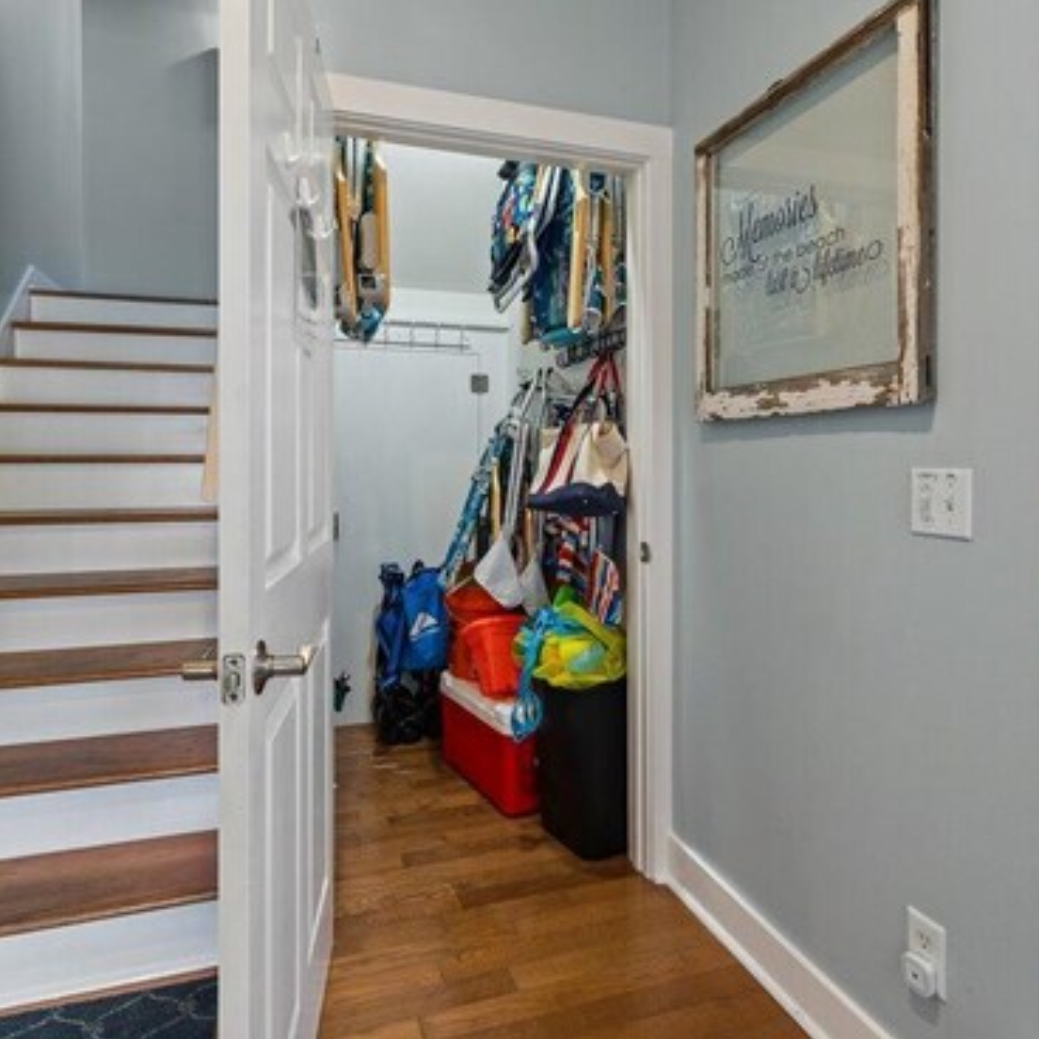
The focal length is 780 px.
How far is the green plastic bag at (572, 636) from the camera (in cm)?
231.8
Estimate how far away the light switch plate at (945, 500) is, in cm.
129.1
